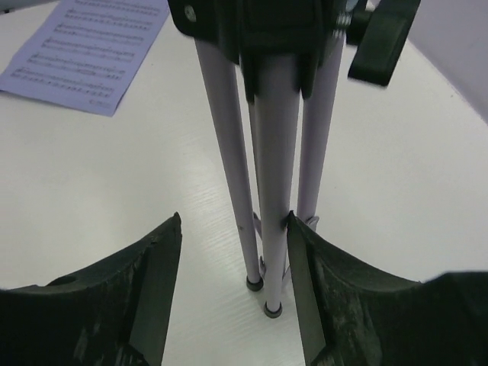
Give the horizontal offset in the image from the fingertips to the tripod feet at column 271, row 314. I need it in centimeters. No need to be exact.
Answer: 3 cm right
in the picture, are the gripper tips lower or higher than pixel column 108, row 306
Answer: higher
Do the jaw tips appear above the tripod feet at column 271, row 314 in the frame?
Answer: yes
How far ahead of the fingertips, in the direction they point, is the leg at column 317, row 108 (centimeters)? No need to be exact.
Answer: 4 cm
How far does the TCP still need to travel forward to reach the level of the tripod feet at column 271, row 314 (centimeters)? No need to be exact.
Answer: 2 cm
